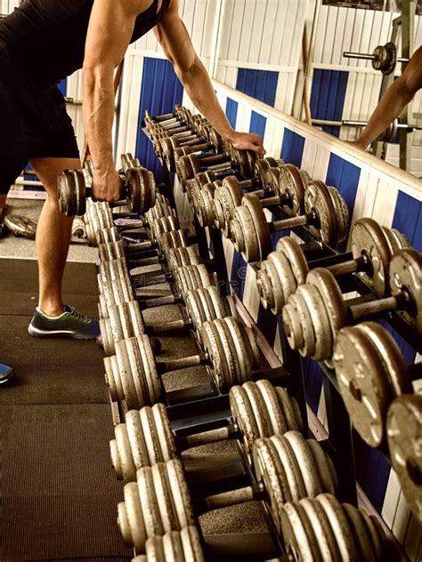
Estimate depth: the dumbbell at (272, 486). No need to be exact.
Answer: 2.0 meters
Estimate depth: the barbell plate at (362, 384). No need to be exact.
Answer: 1.8 meters
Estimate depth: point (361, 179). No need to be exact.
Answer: 2.5 meters
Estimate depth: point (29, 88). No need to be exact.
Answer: 2.8 meters
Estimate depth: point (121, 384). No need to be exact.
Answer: 2.4 meters
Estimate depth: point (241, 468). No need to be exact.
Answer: 2.2 meters
